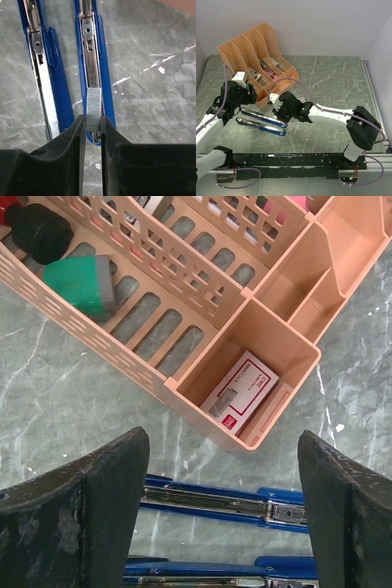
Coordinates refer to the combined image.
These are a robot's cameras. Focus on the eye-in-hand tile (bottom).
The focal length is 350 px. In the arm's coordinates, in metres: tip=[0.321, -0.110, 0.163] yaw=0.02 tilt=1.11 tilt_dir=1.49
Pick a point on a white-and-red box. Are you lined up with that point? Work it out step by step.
White-and-red box: at (241, 392)
Spot straight below the gripper: (193, 452)
Error right in the image ≈ 0.038 m
Error up in the image ≈ 0.050 m
Image right, in the arm's axes = (cos(yaw), sin(yaw)) = (cos(0.02), sin(0.02)) = (1.000, 0.020)
Image up, in the arm's axes = (-sin(yaw), cos(yaw)) = (-0.020, 1.000)
Move = error right · image right + error up · image up = 0.038 · (1.000, 0.020) + 0.050 · (-0.020, 1.000) = (0.037, 0.051) m
New position = tip + move = (0.321, -0.110) + (0.037, 0.051) = (0.358, -0.059) m
Length of the move = √(0.037² + 0.051²) = 0.063 m
Lined up (within 0.02 m)? 0.063 ≥ 0.02, so no
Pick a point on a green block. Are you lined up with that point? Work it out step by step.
Green block: at (81, 285)
Spot straight below the gripper: (193, 452)
Error right in the image ≈ -0.094 m
Error up in the image ≈ 0.127 m
Image right, in the arm's axes = (cos(yaw), sin(yaw)) = (cos(0.02), sin(0.02)) = (1.000, 0.020)
Image up, in the arm's axes = (-sin(yaw), cos(yaw)) = (-0.020, 1.000)
Move = error right · image right + error up · image up = -0.094 · (1.000, 0.020) + 0.127 · (-0.020, 1.000) = (-0.097, 0.125) m
New position = tip + move = (0.321, -0.110) + (-0.097, 0.125) = (0.224, 0.015) m
Length of the move = √((-0.097)² + 0.125²) = 0.158 m
Lined up (within 0.02 m)? 0.158 ≥ 0.02, so no
